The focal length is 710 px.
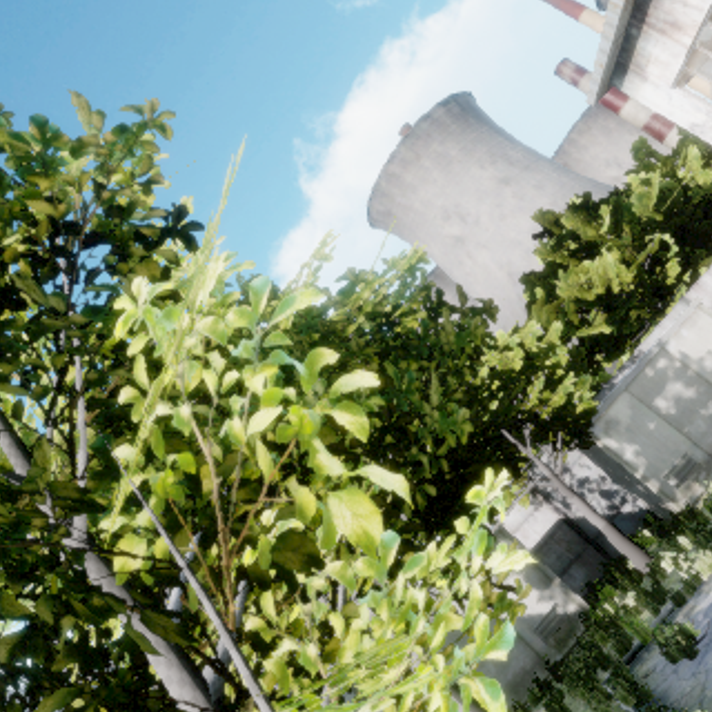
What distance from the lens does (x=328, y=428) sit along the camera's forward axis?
485cm

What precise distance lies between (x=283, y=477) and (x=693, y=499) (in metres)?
19.5

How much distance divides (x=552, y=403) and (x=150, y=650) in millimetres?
19475

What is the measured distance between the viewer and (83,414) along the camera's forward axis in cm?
389

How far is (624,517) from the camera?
2476cm

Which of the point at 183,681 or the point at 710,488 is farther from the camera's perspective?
the point at 710,488

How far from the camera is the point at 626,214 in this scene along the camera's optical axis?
26.3m

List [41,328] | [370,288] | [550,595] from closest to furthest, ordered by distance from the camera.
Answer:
1. [41,328]
2. [370,288]
3. [550,595]

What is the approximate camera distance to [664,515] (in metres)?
22.4

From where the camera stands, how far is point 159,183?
3.64 meters

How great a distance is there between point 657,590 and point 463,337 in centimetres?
1172

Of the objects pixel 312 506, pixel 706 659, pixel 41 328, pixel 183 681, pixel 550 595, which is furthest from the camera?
pixel 550 595

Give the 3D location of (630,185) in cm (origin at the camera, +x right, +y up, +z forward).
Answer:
(1208, 780, 3235)

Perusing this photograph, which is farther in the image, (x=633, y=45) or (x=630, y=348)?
(x=630, y=348)

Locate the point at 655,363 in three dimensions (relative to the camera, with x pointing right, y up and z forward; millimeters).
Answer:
(8719, -57, 22116)

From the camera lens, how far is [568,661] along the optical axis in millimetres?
18788

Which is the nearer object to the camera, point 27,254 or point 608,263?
point 27,254

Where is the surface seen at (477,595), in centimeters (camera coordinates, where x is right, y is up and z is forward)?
(36, -73, 236)

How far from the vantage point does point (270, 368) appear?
237cm

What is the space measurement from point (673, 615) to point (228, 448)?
13882mm

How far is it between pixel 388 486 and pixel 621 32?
75.8 ft

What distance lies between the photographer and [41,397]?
339 cm

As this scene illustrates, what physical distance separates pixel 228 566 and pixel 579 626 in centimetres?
2027
